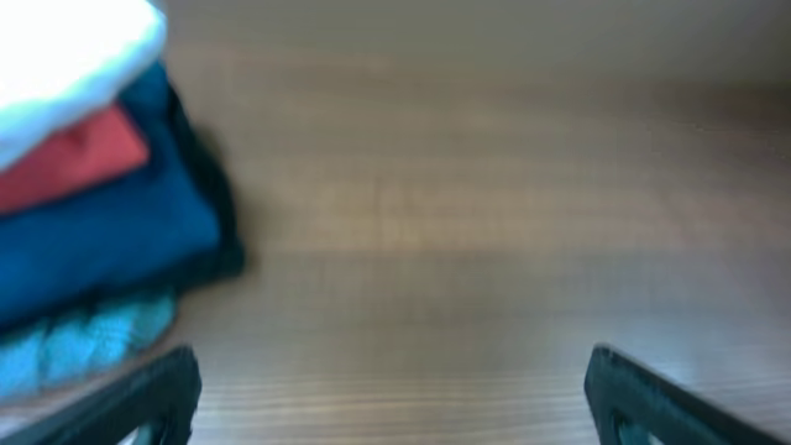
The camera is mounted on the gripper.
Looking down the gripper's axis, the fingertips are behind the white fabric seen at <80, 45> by 188 millimeters.
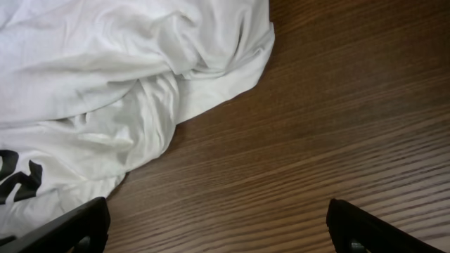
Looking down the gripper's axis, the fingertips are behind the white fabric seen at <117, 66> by 174 millimeters.
